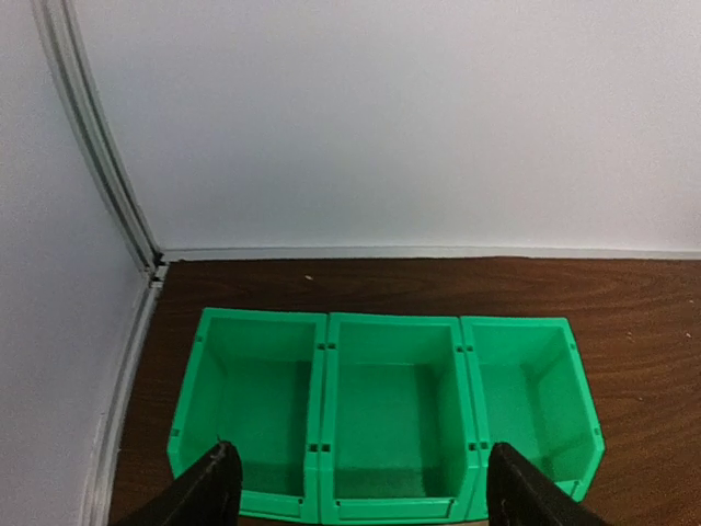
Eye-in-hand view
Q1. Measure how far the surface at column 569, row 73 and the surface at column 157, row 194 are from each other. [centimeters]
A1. 52.7

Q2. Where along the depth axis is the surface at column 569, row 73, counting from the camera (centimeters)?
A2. 32.6

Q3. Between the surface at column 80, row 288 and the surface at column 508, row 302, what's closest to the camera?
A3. surface at column 80, row 288

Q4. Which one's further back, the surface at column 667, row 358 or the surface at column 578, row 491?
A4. surface at column 667, row 358

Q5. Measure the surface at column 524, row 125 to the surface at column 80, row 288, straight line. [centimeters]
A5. 55.2

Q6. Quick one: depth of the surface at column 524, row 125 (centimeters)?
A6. 38.2

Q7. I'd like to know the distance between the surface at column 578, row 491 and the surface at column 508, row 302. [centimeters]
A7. 25.1

